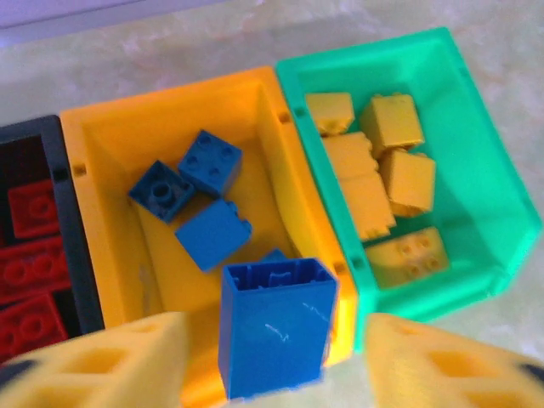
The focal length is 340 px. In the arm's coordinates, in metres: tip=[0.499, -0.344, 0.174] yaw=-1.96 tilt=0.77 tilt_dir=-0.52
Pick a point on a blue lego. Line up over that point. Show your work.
Blue lego: at (276, 327)
Spot straight below the gripper: (275, 308)
Error right in the image ≈ 0.000 m
Error up in the image ≈ -0.005 m
Image right, in the arm's axes = (cos(yaw), sin(yaw)) = (cos(-1.96), sin(-1.96)) = (-0.379, -0.925)
Image up, in the arm's axes = (-sin(yaw), cos(yaw)) = (0.925, -0.379)
Move = error right × image right + error up × image up = 0.000 × (-0.379, -0.925) + (-0.005) × (0.925, -0.379) = (-0.005, 0.002) m
Target = tip + move = (0.499, -0.344) + (-0.005, 0.002) = (0.494, -0.342) m
Distance to move = √((-0.005)² + 0.002²) = 0.005 m
Lined up before moving (within 0.02 m)? 0.005 < 0.02, so yes
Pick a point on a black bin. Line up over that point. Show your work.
Black bin: at (61, 212)
Spot straight below the gripper: (275, 308)
Error right in the image ≈ -0.099 m
Error up in the image ≈ 0.041 m
Image right, in the arm's axes = (cos(yaw), sin(yaw)) = (cos(-1.96), sin(-1.96)) = (-0.379, -0.925)
Image up, in the arm's axes = (-sin(yaw), cos(yaw)) = (0.925, -0.379)
Move = error right × image right + error up × image up = -0.099 × (-0.379, -0.925) + 0.041 × (0.925, -0.379) = (0.075, 0.076) m
Target = tip + move = (0.499, -0.344) + (0.075, 0.076) = (0.574, -0.268) m
Distance to move = √(0.075² + 0.076²) = 0.107 m
Lined up before moving (within 0.02 m)? 0.107 ≥ 0.02, so no
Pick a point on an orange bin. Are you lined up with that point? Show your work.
Orange bin: at (170, 98)
Spot straight below the gripper: (275, 308)
Error right in the image ≈ -0.050 m
Error up in the image ≈ 0.107 m
Image right, in the arm's axes = (cos(yaw), sin(yaw)) = (cos(-1.96), sin(-1.96)) = (-0.379, -0.925)
Image up, in the arm's axes = (-sin(yaw), cos(yaw)) = (0.925, -0.379)
Move = error right × image right + error up × image up = -0.050 × (-0.379, -0.925) + 0.107 × (0.925, -0.379) = (0.118, 0.006) m
Target = tip + move = (0.499, -0.344) + (0.118, 0.006) = (0.617, -0.338) m
Distance to move = √(0.118² + 0.006²) = 0.118 m
Lined up (within 0.02 m)? 0.118 ≥ 0.02, so no
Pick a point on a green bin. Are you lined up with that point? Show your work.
Green bin: at (365, 51)
Spot straight below the gripper: (275, 308)
Error right in the image ≈ 0.064 m
Error up in the image ≈ 0.148 m
Image right, in the arm's axes = (cos(yaw), sin(yaw)) = (cos(-1.96), sin(-1.96)) = (-0.379, -0.925)
Image up, in the arm's axes = (-sin(yaw), cos(yaw)) = (0.925, -0.379)
Move = error right × image right + error up × image up = 0.064 × (-0.379, -0.925) + 0.148 × (0.925, -0.379) = (0.113, -0.115) m
Target = tip + move = (0.499, -0.344) + (0.113, -0.115) = (0.612, -0.459) m
Distance to move = √(0.113² + (-0.115)²) = 0.161 m
Lined up (within 0.02 m)? 0.161 ≥ 0.02, so no
